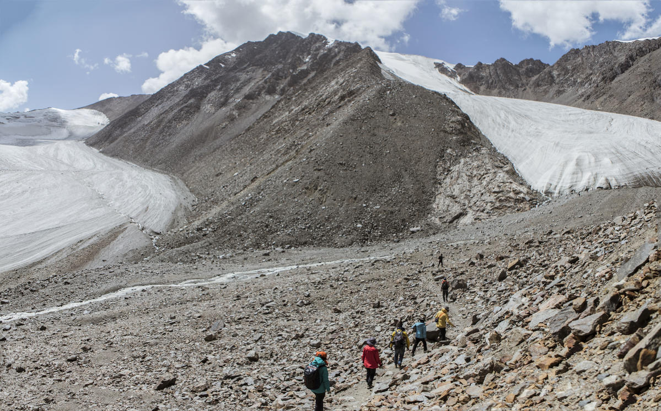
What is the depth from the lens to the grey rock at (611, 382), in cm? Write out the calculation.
Edge pixels: (601, 382), (624, 382)
Physical size across the line of sight ≈ 26.0 cm
Size in the image = 624 − 601 = 23 px
Focal length ≈ 420 px
Depth = focal length × physical size / size in the image = 420 × 26.0 / 23 = 474.8 cm
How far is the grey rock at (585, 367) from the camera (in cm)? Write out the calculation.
Edge pixels: (574, 370), (594, 362)
Physical size across the line of sight ≈ 27.9 cm
Size in the image = √((594 − 574)² + (370 − 362)²) = 22 px
Depth = focal length × physical size / size in the image = 420 × 27.9 / 22 = 532.6 cm
